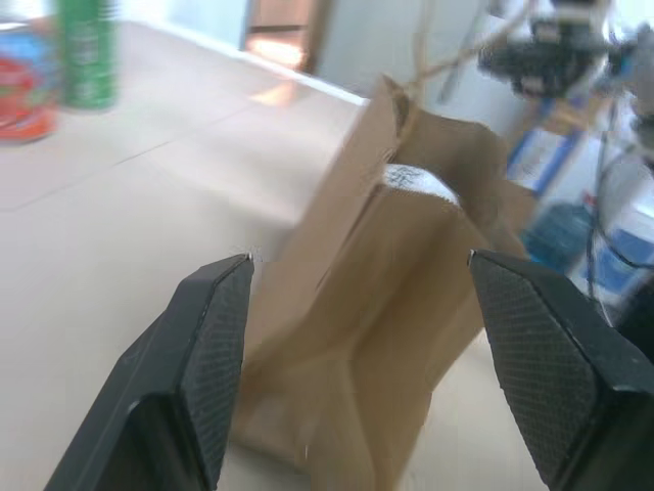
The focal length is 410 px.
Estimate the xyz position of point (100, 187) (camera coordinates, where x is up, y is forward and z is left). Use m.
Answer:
(0.047, 0.318, 0.180)

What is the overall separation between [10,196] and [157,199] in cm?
9.8

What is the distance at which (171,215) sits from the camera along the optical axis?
12.35 inches

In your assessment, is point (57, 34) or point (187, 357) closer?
point (187, 357)

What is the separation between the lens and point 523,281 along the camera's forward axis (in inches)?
3.02

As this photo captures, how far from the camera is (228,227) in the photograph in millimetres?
322

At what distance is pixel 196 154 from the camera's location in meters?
0.404

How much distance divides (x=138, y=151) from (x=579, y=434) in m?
0.401

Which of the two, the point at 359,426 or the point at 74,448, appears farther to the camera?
the point at 359,426

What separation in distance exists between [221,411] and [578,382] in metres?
0.059

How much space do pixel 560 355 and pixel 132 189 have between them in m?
0.334

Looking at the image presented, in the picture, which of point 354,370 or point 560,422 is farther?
point 354,370

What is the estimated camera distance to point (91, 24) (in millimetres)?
375

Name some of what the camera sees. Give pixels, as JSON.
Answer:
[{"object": "bag", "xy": [388, 308]}]

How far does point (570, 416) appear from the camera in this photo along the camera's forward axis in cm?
6.2

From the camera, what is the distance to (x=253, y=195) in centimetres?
37.2

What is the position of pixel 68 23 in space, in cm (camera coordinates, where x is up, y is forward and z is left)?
(21.1, 37.1, 24.1)

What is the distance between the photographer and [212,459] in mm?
67
